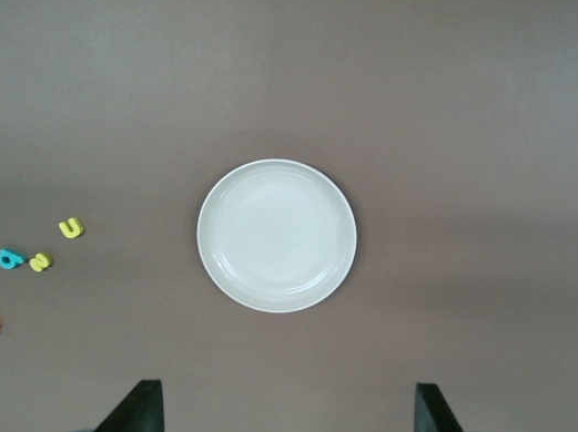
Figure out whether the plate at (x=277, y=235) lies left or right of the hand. The plate at (x=277, y=235)? left.
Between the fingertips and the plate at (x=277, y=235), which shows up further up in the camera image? In the camera image, the plate at (x=277, y=235) appears further up.
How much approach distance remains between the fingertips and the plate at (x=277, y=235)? Around 39.8 cm to go.
